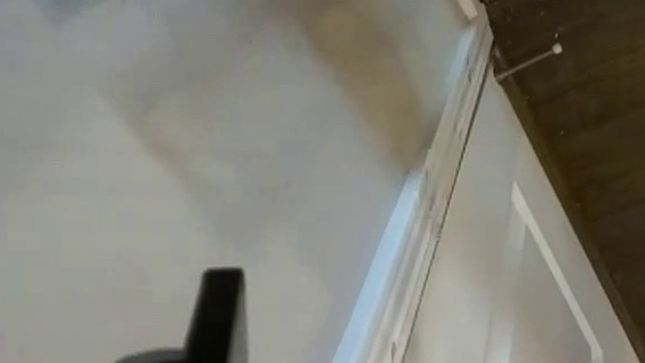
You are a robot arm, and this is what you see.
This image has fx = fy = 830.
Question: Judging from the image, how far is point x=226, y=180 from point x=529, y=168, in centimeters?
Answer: 97.9 cm

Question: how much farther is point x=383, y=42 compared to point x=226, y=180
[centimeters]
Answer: 40.6 cm

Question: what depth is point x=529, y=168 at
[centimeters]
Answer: 140.3 cm

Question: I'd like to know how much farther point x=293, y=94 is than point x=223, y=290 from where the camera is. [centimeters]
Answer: 51.3 cm

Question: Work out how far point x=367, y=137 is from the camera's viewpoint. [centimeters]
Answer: 76.3 cm

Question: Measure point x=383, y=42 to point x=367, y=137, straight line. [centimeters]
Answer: 19.4 cm

